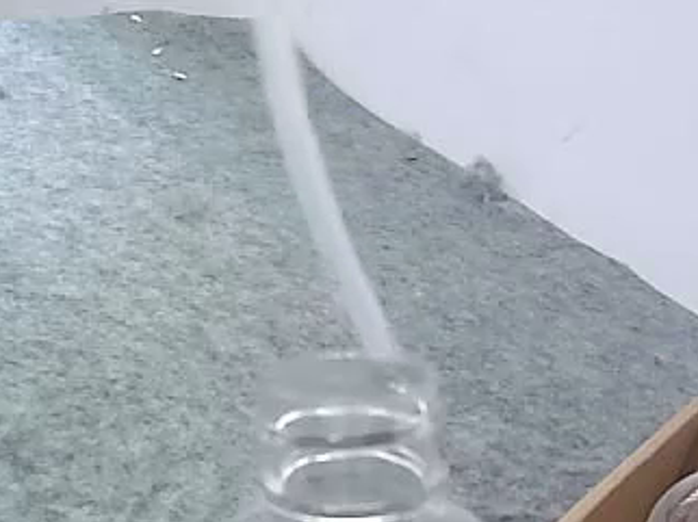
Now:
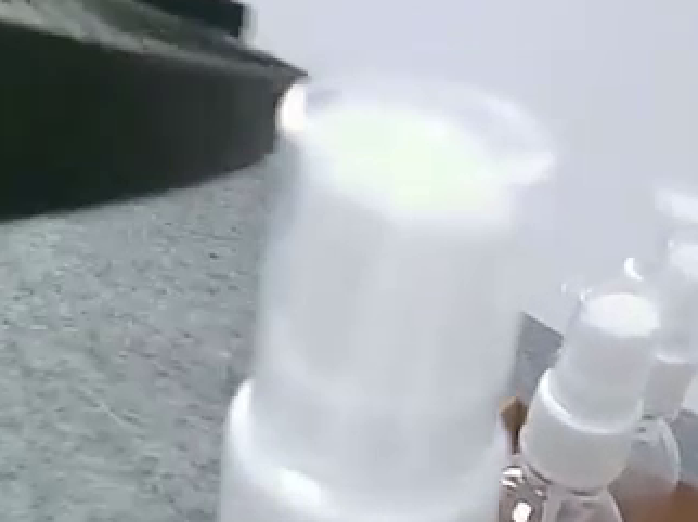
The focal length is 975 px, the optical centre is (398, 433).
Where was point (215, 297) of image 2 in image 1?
[387, 289]
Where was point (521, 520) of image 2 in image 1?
out of view
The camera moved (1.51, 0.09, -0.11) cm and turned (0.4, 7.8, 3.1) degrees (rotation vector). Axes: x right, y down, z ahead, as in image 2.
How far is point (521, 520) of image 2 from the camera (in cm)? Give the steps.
Match in image 1: out of view, so can't triangulate
Depth by eye ≈ 22.2 cm
